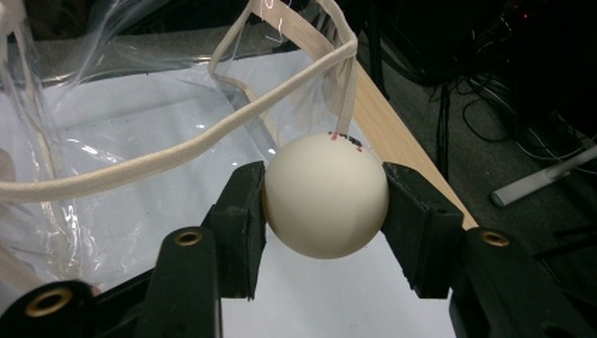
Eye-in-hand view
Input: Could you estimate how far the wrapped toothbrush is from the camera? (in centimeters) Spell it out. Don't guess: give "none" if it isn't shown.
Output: none
Input: The point at 83,147 and the point at 16,278: which is further from the camera?
Output: The point at 83,147
Input: Say the depth of the ball. (in centimeters) Spell it out. Don't guess: give "none" if it isn't shown.
Output: Eight centimetres
